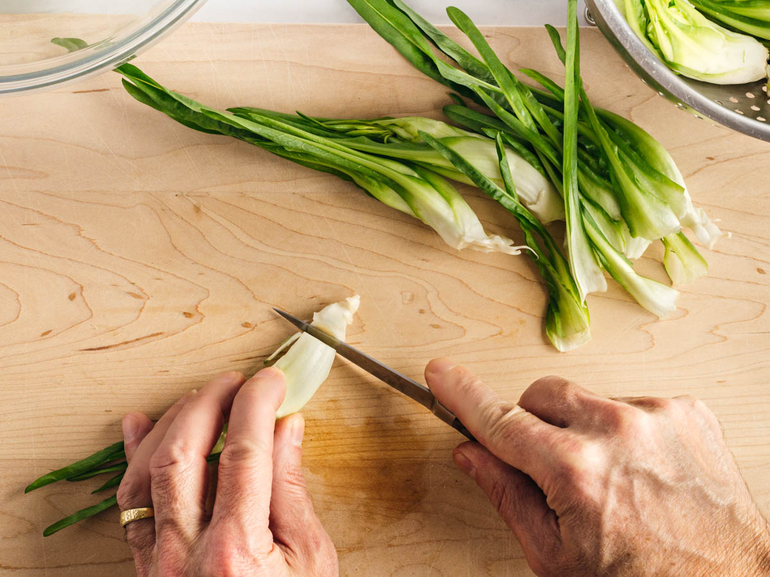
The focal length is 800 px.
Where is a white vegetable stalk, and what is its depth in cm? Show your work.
Position in the image: (312, 354)
Endpoints: (276, 418), (355, 295)
Apparent size = sqrt((355 - 276)^2 + (418 - 295)^2) = 146 px
Real size: about 7.1 cm
Depth = focal length * real size / apparent size = 800 * 7.1 / 146 = 38.9 cm
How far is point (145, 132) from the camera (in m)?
0.395
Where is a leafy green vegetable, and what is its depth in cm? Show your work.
Position in the image: (542, 252)
Endpoints: (423, 132), (586, 342)
Apparent size = sqrt((586 - 423)^2 + (342 - 132)^2) = 266 px
Real size: about 13.0 cm
Depth = focal length * real size / apparent size = 800 * 13.0 / 266 = 39.1 cm
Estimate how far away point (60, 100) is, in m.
0.393
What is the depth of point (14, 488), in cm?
38.3
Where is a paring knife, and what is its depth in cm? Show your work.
Position in the image: (382, 373)
Endpoints: (274, 308), (474, 439)
Apparent size = sqrt((474 - 274)^2 + (439 - 308)^2) = 239 px
Real size: about 11.4 cm
Depth = focal length * real size / apparent size = 800 * 11.4 / 239 = 38.2 cm
